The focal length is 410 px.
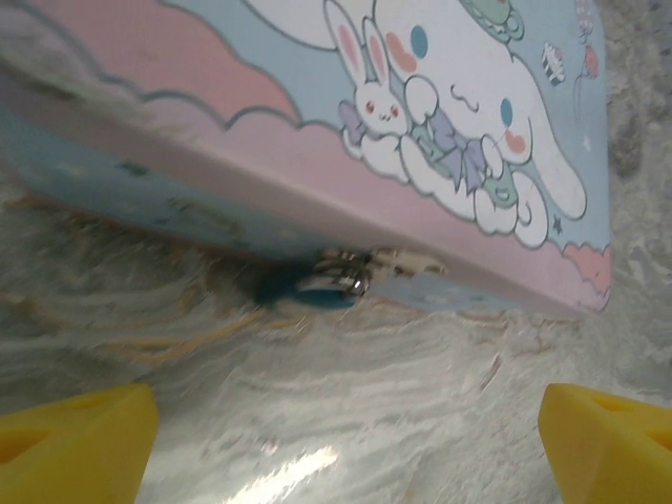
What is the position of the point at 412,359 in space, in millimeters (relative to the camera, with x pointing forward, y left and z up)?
(182, -31, -47)

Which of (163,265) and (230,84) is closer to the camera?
(230,84)

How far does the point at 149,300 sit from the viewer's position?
0.121 metres

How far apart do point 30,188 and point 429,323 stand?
157mm

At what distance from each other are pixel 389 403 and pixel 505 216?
0.100 meters

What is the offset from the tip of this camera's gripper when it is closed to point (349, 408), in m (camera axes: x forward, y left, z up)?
(0.065, -0.002, -0.025)

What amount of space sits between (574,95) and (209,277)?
0.138 m

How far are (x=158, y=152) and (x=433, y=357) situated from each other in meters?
0.158

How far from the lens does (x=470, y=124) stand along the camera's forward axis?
100 millimetres

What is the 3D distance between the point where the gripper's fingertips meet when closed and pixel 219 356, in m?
0.055

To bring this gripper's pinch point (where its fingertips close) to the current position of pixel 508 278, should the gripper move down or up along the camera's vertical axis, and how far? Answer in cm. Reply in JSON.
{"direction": "up", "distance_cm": 2.8}

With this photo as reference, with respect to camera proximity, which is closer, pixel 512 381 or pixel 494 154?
pixel 494 154

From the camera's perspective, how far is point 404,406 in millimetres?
175

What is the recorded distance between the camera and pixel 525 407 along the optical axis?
229mm

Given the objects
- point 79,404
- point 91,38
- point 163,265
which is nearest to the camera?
point 91,38

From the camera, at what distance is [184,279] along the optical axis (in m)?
0.128

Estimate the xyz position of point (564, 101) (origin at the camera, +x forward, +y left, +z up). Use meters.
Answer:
(0.135, -0.074, 0.050)

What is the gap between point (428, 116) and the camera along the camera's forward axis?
9.1cm

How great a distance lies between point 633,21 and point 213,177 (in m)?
0.574

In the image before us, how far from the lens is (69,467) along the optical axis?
0.218 ft

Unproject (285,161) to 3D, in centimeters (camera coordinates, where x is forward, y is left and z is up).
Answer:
(6.7, 0.9, 1.5)

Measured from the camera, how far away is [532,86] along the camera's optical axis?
4.83 inches

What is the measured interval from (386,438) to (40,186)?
147mm

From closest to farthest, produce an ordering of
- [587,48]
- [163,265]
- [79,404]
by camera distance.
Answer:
1. [79,404]
2. [163,265]
3. [587,48]

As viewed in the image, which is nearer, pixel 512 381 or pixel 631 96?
pixel 512 381

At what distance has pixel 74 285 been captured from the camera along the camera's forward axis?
0.110 m

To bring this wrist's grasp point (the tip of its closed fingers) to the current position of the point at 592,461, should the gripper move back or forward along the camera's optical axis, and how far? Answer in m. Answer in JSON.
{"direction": "back", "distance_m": 0.018}
